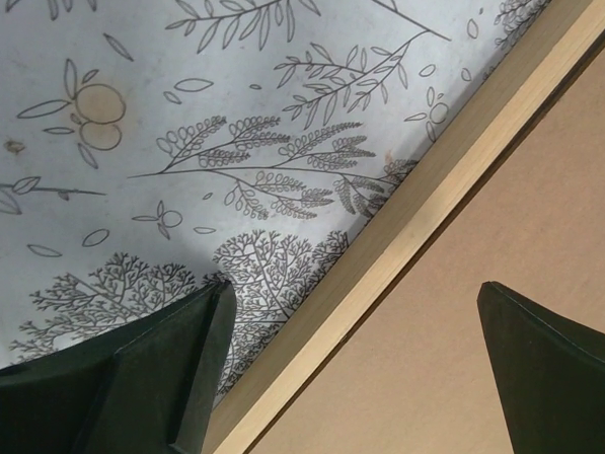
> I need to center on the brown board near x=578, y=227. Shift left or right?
Right!
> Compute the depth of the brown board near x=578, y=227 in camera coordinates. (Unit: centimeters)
The camera is 24.2 cm from the brown board near x=578, y=227.
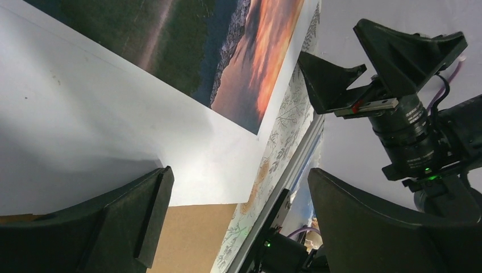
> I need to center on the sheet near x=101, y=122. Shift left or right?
Left!
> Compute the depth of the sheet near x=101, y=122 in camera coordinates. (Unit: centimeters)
The camera is 10.8 cm from the sheet near x=101, y=122.
